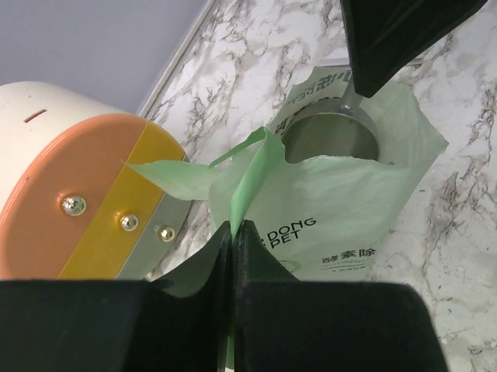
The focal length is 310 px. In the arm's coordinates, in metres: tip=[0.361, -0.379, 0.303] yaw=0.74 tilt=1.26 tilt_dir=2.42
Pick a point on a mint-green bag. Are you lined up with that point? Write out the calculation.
Mint-green bag: at (323, 212)
Where the gripper would land if lowered straight down: (313, 275)
Offset right in the image ≈ 0.038 m
Offset up in the image ≈ 0.017 m
Image right, in the arm's axes = (cos(yaw), sin(yaw)) = (cos(0.74), sin(0.74)) = (0.738, 0.674)
Image up, in the arm's axes = (-sin(yaw), cos(yaw)) = (-0.674, 0.738)
Move = offset right × image right + offset up × image up = 0.038 × (0.738, 0.674) + 0.017 × (-0.674, 0.738) = (0.017, 0.038) m
Target = tip + move = (0.361, -0.379) + (0.017, 0.038) = (0.378, -0.341) m
Length of the move = √(0.017² + 0.038²) = 0.042 m
Lined up (within 0.02 m)? 0.042 ≥ 0.02, so no
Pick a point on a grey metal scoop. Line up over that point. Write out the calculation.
Grey metal scoop: at (331, 127)
Where the gripper would land if lowered straight down: (313, 275)
Offset right in the image ≈ 0.049 m
Offset up in the image ≈ 0.081 m
Image right, in the arm's axes = (cos(yaw), sin(yaw)) = (cos(0.74), sin(0.74)) = (0.738, 0.674)
Image up, in the arm's axes = (-sin(yaw), cos(yaw)) = (-0.674, 0.738)
Move = offset right × image right + offset up × image up = 0.049 × (0.738, 0.674) + 0.081 × (-0.674, 0.738) = (-0.018, 0.093) m
Target = tip + move = (0.361, -0.379) + (-0.018, 0.093) = (0.343, -0.286) m
Length of the move = √((-0.018)² + 0.093²) = 0.095 m
Already lined up (within 0.02 m)? 0.095 ≥ 0.02, so no
